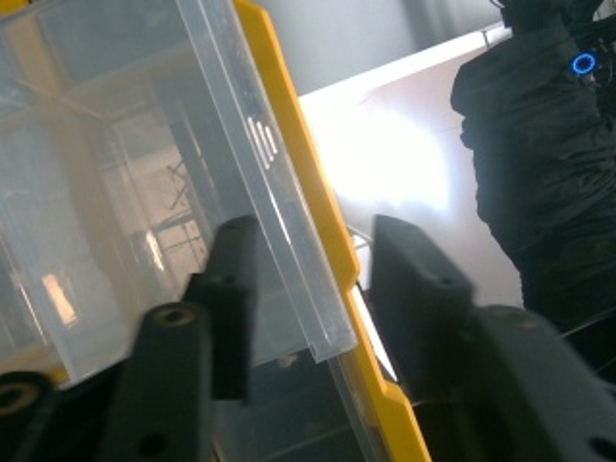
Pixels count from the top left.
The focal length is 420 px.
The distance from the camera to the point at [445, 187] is 2226 mm.
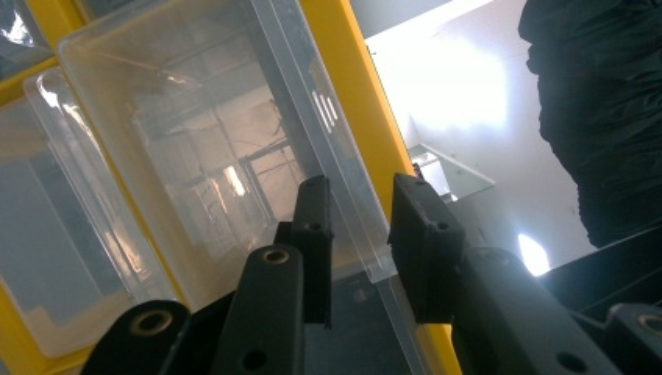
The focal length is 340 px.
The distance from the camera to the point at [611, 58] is 1136 mm.
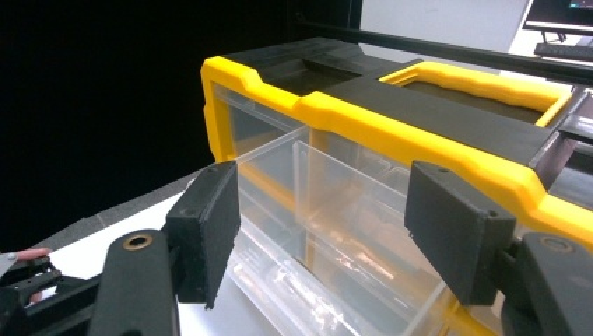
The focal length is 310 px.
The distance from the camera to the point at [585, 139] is 147 mm.
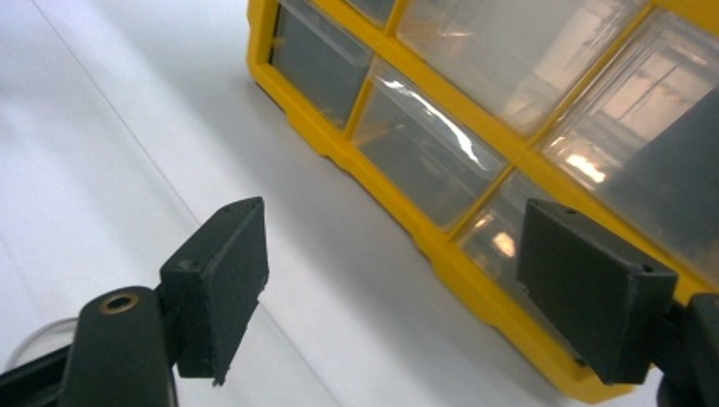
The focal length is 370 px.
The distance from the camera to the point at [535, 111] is 207 mm.
